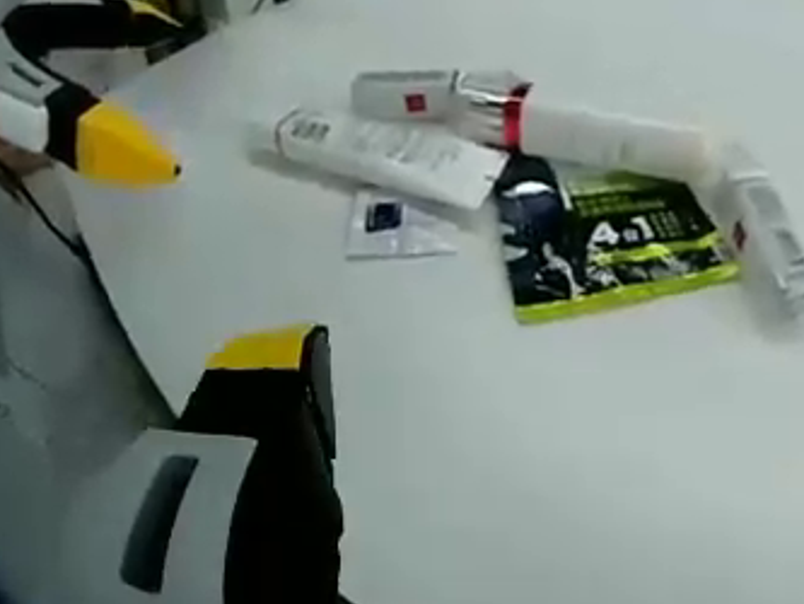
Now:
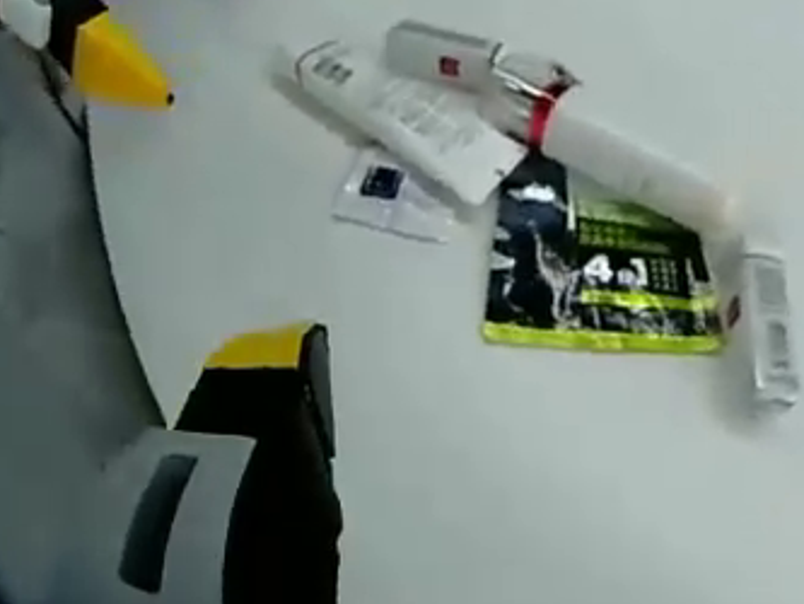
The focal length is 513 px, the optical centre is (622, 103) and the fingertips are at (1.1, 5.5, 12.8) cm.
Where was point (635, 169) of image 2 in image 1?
[611, 138]
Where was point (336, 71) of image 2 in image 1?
[314, 129]
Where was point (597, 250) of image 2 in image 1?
[598, 219]
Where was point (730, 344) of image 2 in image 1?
[745, 264]
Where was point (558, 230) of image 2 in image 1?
[558, 213]
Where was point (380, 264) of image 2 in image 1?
[401, 286]
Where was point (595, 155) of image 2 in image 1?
[571, 138]
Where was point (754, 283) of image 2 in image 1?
[750, 204]
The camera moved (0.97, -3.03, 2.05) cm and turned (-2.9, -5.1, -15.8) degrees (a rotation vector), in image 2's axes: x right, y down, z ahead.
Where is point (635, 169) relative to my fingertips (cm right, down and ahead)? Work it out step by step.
Match in image 1: (611, 138)
Lens distortion: small
Without the rotation = (611, 138) rotated by (2.9, 5.1, 15.8) degrees = (651, 114)
Parallax in y = 114 - 169 = -55 px
Pixels from centre = 114 - 103 = 11 px
Depth = (focal length * move down - pixels from centre * move ahead) / parallax = (513 * (-3.03) - 11 * 2.05) / (-55) = (-1554.39 - 22.55) / (-55) = -1576.94 / (-55) = 28.7 cm
Right of the camera = (x - centre x) * depth / focal length = (635 - 622) * 28.7 / 513 = 0.7 cm
Down from the camera = (y - centre y) * depth / focal length = (169 - 103) * 28.7 / 513 = 3.7 cm
Offset = (right, down, depth) - fingertips = (0.7, 3.7, 28.7) - (1.1, 5.5, 12.8) = (-0.4, -1.8, 15.9) cm
Would the fingertips close on that exact spot? no
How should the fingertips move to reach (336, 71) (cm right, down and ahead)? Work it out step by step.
Match in image 1: (314, 129)
Lens distortion: too large to triangulate
Depth ~ 28.3 cm
Right of the camera ~ -17.8 cm
Down from the camera ~ -2.0 cm
Offset = (right, down, depth) - fingertips = (-17.8, -2.0, 28.3) - (1.1, 5.5, 12.8) = (-18.9, -7.5, 15.5) cm
Would the fingertips close on that exact spot? no
